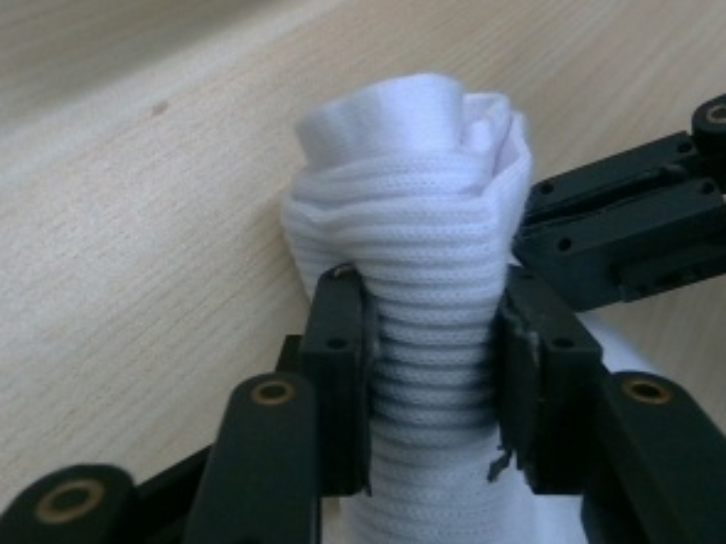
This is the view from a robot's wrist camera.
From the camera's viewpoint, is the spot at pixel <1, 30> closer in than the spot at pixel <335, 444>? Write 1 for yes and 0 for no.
0
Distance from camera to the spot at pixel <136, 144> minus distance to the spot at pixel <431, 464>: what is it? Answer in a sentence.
It's 3.1 cm deeper.
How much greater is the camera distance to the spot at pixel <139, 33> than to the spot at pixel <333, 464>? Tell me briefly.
Roughly 5.2 cm.
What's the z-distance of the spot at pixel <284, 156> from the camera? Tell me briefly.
About 13.2 cm.
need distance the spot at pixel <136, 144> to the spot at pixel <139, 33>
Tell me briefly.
Just about 2.8 cm.
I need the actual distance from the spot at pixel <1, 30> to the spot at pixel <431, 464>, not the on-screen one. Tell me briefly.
Best guess: 12.0 cm.
